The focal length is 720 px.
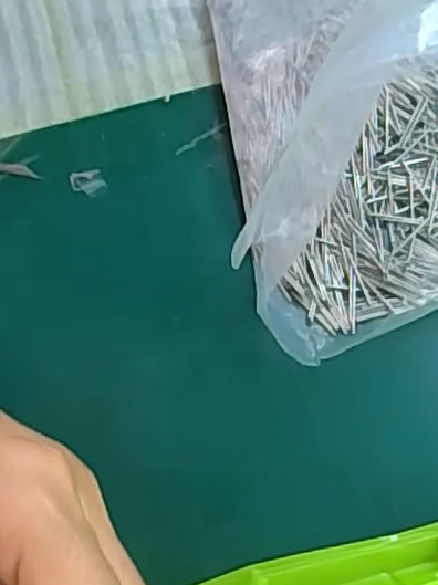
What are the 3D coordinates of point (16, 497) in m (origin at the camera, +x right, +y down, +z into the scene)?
(-0.043, 0.044, 0.157)

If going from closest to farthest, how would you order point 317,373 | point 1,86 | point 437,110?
1. point 317,373
2. point 437,110
3. point 1,86

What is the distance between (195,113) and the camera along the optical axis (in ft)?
0.98

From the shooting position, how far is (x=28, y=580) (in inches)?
5.97

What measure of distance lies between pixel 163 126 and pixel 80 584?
7.71 inches

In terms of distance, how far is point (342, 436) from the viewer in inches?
9.86

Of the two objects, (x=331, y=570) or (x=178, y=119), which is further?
(x=178, y=119)

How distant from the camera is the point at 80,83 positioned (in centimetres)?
30.7

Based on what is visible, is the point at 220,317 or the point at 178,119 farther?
the point at 178,119

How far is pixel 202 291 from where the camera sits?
0.878ft

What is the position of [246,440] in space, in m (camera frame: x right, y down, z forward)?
(0.010, 0.053, 0.255)

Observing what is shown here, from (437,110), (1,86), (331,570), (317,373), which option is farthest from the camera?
(1,86)

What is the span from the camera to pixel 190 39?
311 millimetres

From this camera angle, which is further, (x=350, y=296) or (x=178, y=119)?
(x=178, y=119)

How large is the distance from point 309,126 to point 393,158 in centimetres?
3.5

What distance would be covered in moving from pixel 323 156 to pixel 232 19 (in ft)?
0.24

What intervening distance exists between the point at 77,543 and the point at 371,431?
0.13 metres

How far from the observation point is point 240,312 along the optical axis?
0.845 feet

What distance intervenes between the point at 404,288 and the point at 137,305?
0.10m

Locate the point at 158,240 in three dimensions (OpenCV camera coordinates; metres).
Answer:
(-0.023, -0.020, 0.280)

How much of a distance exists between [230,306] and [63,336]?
0.211 ft

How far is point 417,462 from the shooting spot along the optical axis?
0.810 ft

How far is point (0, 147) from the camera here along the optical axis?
0.30 meters
